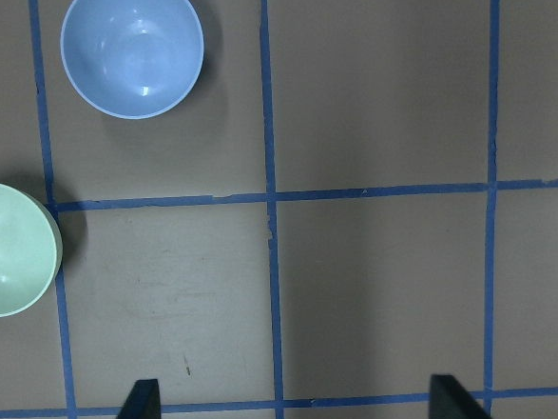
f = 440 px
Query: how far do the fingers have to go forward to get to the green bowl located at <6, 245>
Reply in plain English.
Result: Looks like 324 mm.
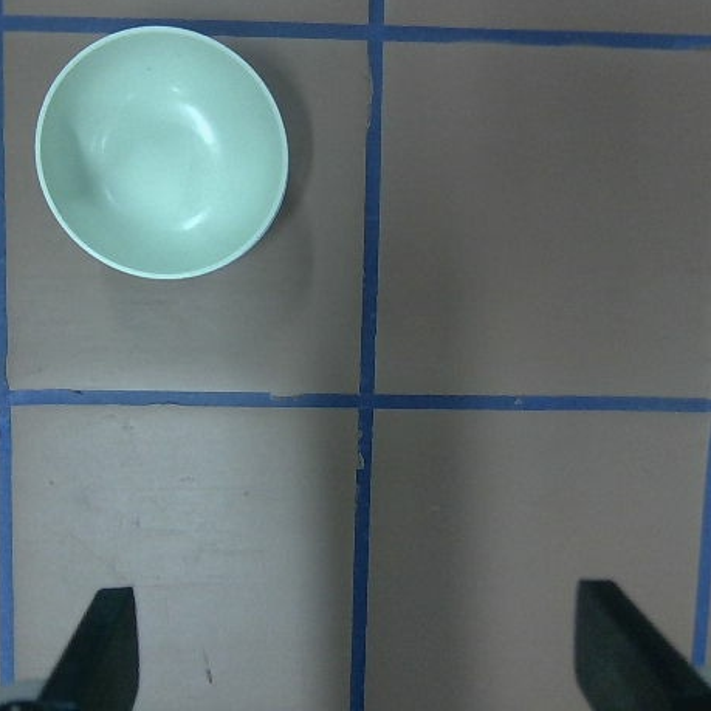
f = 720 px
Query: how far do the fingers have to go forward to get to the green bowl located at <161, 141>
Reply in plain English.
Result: Looks like 310 mm.
